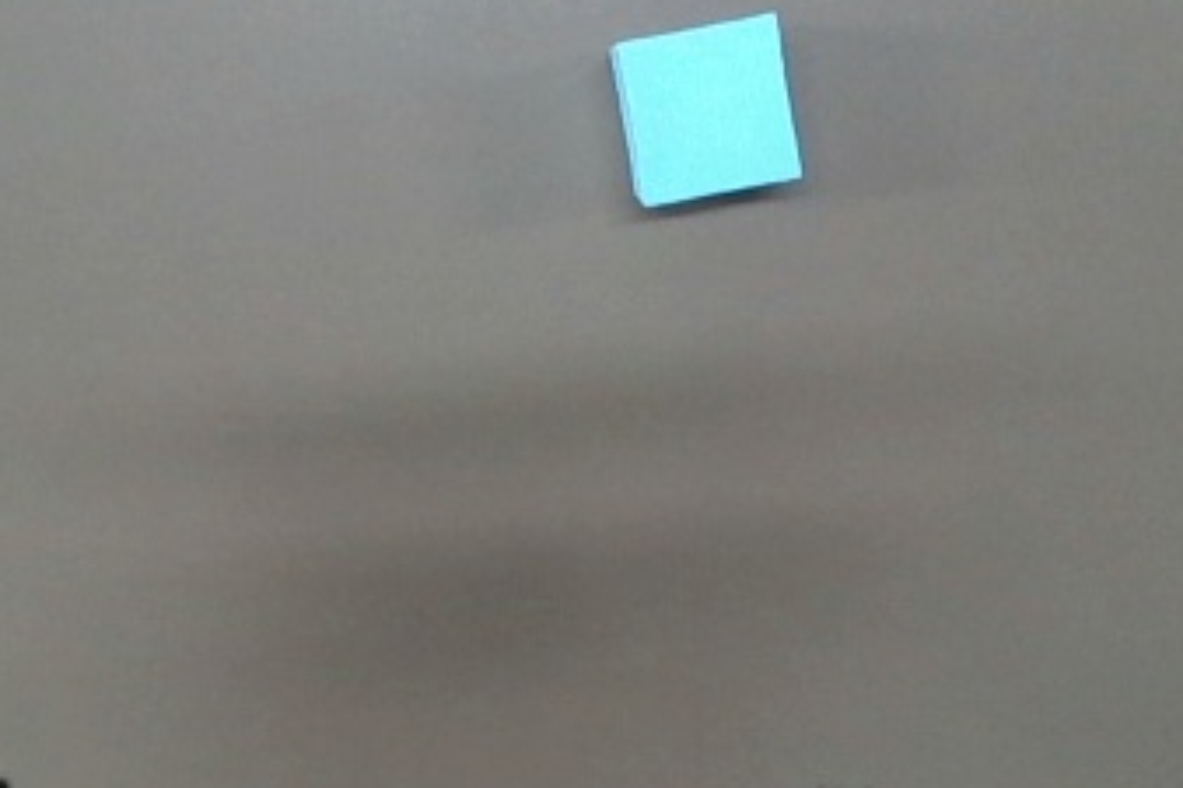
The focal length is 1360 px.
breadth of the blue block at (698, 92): 0.065 m
